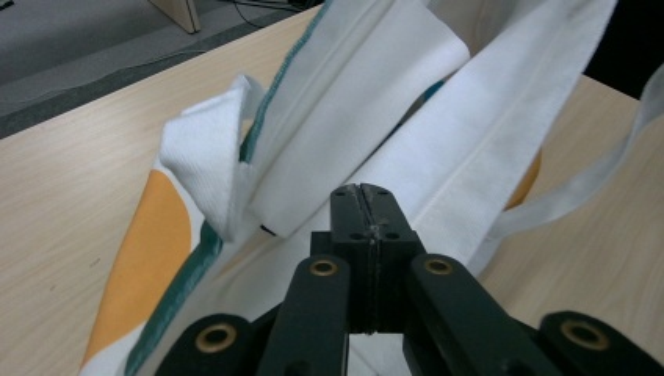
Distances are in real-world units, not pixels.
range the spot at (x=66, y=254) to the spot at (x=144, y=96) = 20.5 centimeters
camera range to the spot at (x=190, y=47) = 155.3 centimeters
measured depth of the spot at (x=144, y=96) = 40.5 centimeters
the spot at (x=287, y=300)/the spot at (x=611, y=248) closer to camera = the spot at (x=287, y=300)
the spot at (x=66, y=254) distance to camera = 28.7 centimeters
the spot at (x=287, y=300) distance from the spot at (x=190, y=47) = 175.5 centimeters
